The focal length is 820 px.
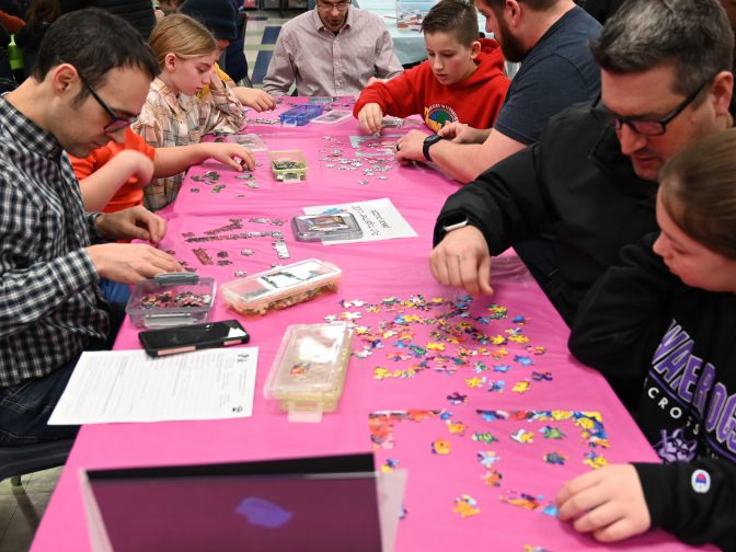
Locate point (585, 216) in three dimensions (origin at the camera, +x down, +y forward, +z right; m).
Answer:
(-0.14, 1.91, 0.51)

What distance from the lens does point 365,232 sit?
227 cm

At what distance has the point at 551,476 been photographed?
123 centimetres

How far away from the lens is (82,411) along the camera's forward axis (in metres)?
1.41

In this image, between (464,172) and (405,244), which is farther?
(464,172)

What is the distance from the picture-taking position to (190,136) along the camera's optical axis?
3.24m

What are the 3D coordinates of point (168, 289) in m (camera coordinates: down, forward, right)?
(0.03, 1.85, -0.45)

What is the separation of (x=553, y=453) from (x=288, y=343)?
564 mm

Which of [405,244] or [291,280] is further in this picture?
[405,244]

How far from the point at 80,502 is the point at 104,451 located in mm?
112

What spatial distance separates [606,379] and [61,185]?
4.41 ft

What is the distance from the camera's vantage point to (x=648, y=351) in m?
1.55

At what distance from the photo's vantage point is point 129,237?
228 centimetres

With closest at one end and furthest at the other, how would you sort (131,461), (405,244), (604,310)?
1. (131,461)
2. (604,310)
3. (405,244)

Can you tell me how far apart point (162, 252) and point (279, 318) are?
1.21ft

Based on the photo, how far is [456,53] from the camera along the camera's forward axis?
3.23 metres

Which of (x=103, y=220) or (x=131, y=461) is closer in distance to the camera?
(x=131, y=461)

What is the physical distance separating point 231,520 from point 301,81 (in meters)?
3.81

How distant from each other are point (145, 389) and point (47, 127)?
2.42ft

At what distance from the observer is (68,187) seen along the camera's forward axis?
2048mm

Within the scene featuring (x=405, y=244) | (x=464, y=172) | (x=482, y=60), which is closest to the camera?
(x=405, y=244)

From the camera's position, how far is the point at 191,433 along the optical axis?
1.35 m

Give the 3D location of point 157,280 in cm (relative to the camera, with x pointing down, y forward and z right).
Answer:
(1, 185, -47)
